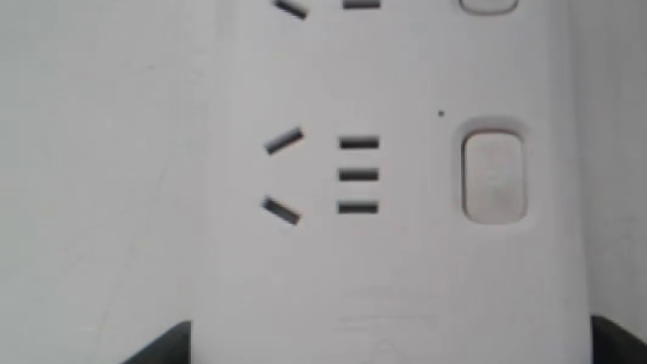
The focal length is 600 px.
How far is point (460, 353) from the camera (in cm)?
10.3
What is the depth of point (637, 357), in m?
0.098
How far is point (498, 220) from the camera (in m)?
0.108
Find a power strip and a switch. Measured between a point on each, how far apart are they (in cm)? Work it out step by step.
Power strip: at (393, 315), depth: about 10.5 cm
Switch: at (493, 157), depth: about 11.1 cm
Difference across the image: about 3.4 cm
Depth difference = 11.1 - 10.5 = 0.6 cm
Total distance = sqrt(difference across the image^2 + depth difference^2) = sqrt(3.4^2 + 0.6^2) = 3.5 cm
